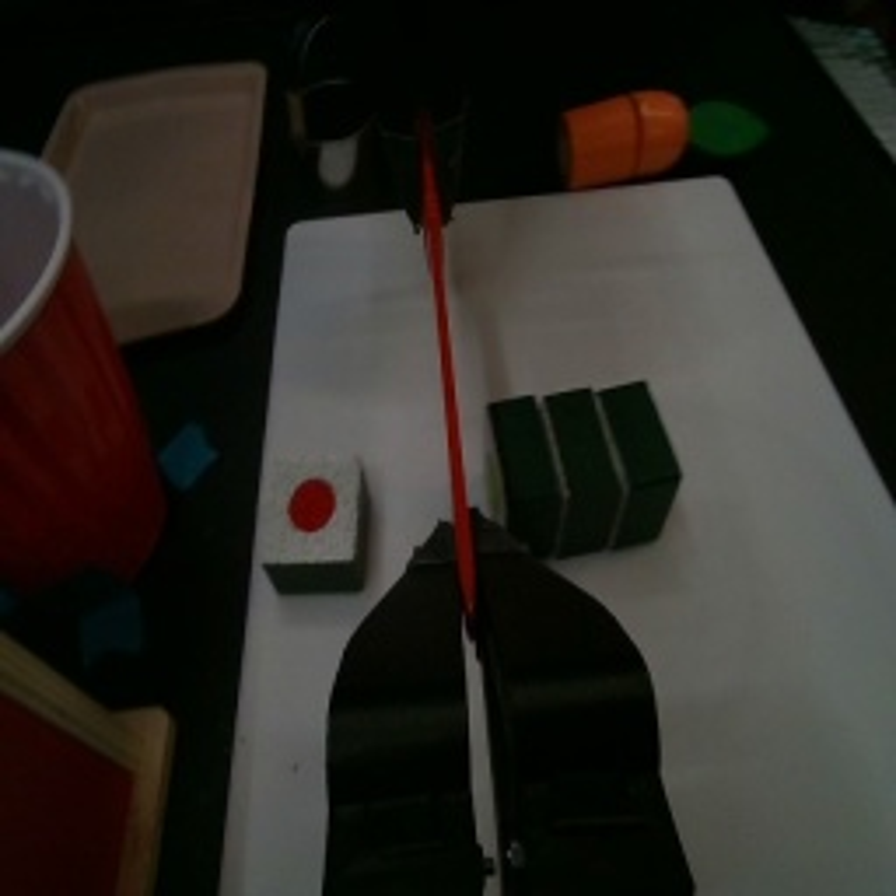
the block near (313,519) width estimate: 0.040 m.
